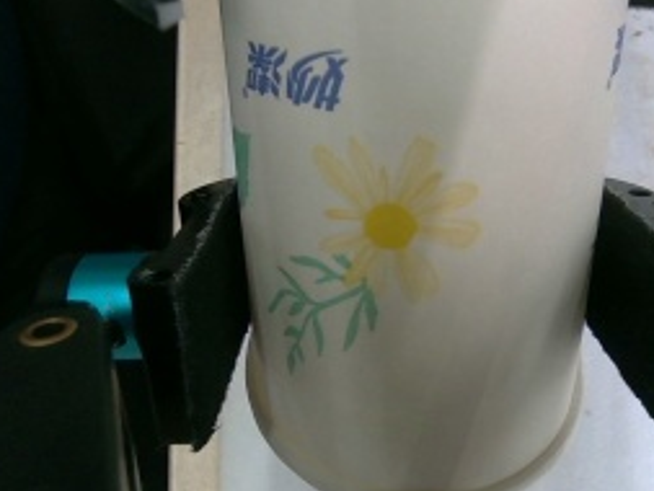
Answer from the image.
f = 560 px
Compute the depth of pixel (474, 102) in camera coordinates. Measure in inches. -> 2.3 in
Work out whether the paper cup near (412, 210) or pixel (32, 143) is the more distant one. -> Pixel (32, 143)
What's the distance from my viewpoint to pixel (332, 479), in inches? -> 3.4 in
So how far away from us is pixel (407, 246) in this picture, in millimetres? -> 66 mm
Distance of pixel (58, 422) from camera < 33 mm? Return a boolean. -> False
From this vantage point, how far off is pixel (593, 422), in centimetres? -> 16.6 cm
